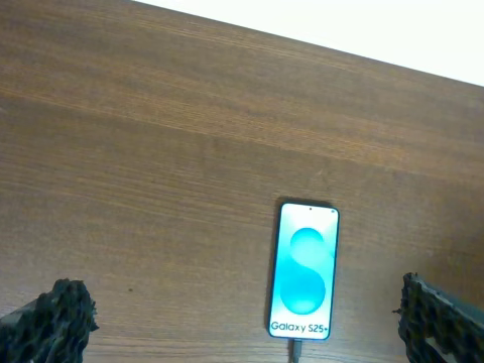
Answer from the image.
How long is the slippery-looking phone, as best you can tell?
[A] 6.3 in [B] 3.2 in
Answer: [A]
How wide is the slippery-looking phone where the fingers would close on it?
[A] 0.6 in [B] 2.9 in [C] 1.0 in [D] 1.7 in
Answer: [B]
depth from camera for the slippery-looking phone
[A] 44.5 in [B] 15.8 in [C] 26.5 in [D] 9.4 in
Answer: [B]
